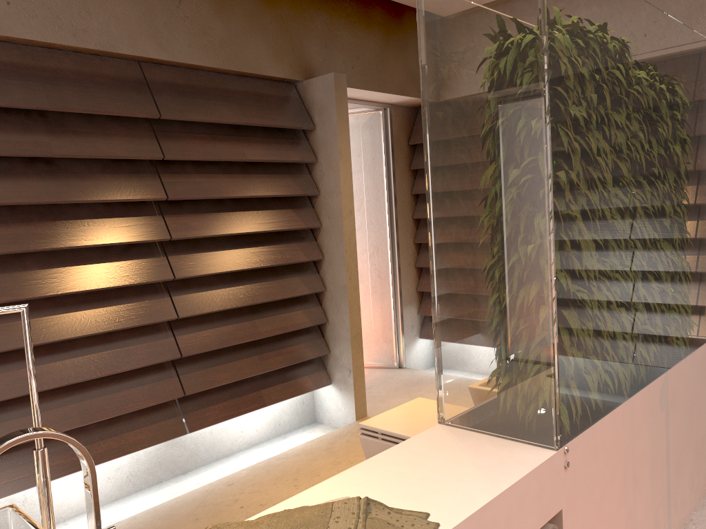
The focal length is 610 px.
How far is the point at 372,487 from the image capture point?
135 cm

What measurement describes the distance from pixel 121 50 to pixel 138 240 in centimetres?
87

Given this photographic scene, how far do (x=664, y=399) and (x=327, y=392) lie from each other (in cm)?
207

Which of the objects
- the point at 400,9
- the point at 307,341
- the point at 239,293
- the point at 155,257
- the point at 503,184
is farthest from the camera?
the point at 400,9

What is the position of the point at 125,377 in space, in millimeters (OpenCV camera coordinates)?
(-1046, 520, 2806)

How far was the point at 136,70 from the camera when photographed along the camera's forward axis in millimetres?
2886

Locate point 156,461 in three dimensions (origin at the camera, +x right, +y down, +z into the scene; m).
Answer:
(-0.97, 0.98, 3.04)

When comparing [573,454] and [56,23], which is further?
[56,23]

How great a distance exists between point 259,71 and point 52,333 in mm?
1733

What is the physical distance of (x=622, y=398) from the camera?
1.78m

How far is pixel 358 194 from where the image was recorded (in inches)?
184

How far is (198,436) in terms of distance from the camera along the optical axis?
321 centimetres

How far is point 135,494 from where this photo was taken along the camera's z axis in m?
2.94

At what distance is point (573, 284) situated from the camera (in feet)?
5.01

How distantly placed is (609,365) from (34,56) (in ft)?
8.20

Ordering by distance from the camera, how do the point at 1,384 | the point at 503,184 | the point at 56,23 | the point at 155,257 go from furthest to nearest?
the point at 155,257 > the point at 56,23 > the point at 1,384 > the point at 503,184

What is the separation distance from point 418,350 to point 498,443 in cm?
329

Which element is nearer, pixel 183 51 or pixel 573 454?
pixel 573 454

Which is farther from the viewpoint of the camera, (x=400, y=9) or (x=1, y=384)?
(x=400, y=9)

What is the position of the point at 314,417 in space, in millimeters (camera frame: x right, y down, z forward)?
(-239, 957, 3813)

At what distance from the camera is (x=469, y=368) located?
1626 millimetres

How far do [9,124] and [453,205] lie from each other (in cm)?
187

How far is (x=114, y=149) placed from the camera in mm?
2693
